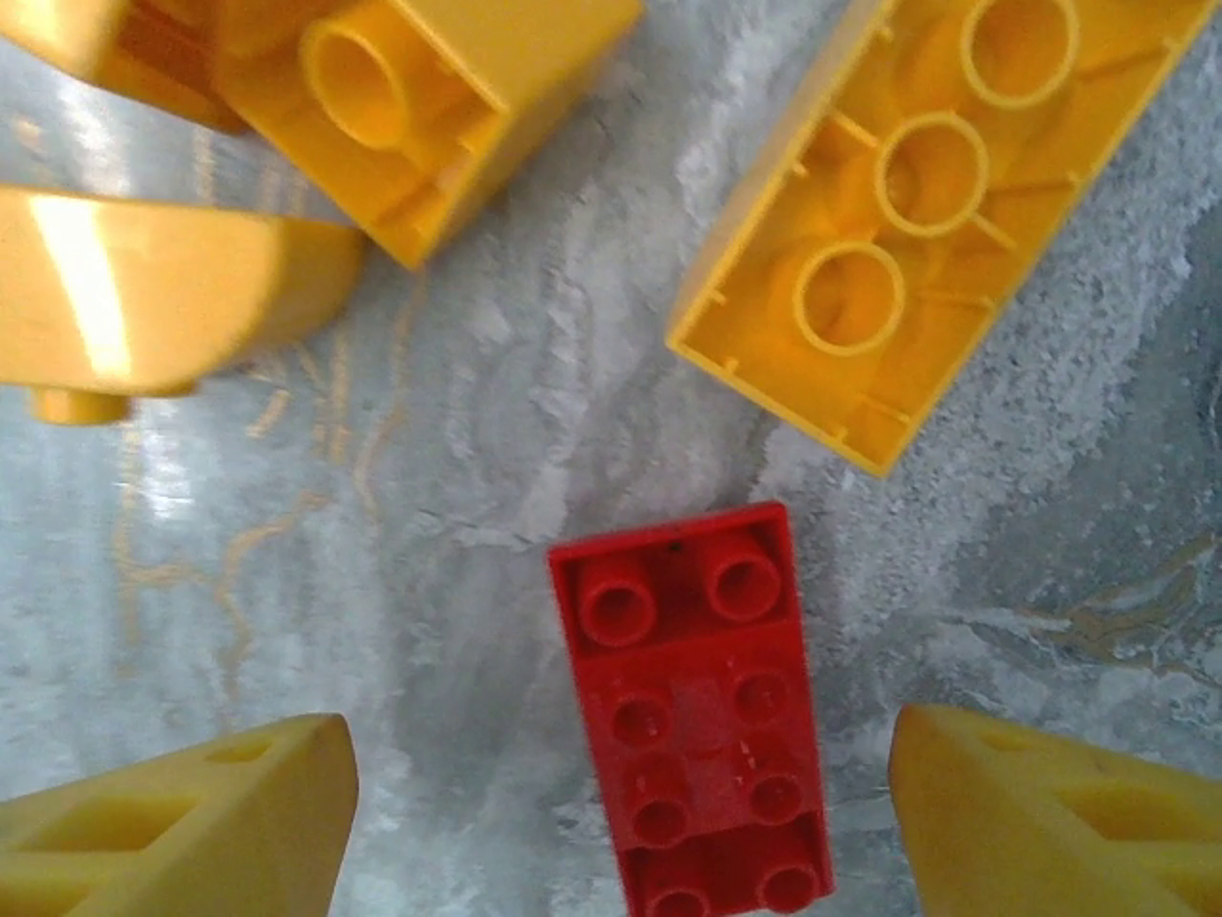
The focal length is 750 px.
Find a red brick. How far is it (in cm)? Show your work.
Location: (697, 709)
Opposite edges: (589, 745), (812, 700)
Apparent size = sqrt((812 - 589)**2 + (745 - 700)**2) = 227 px
Physical size ~ 3.1 cm
Depth = focal length * physical size / apparent size = 750 * 3.1 / 227 = 10.2 cm
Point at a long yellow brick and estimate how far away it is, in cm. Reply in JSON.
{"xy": [936, 213], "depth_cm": 8.7}
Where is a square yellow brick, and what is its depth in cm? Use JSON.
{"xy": [442, 98], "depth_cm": 8.0}
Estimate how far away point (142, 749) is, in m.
0.12
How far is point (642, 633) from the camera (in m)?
0.09
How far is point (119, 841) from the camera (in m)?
0.07
